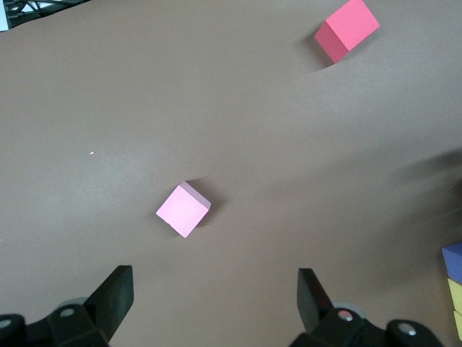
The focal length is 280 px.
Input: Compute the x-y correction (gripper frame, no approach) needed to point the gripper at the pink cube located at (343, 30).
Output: 18 centimeters to the right; 26 centimeters up
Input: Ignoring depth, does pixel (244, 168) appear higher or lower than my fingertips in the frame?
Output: higher
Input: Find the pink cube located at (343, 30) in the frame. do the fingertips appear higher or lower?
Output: lower
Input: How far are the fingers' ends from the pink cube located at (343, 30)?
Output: 42 centimeters
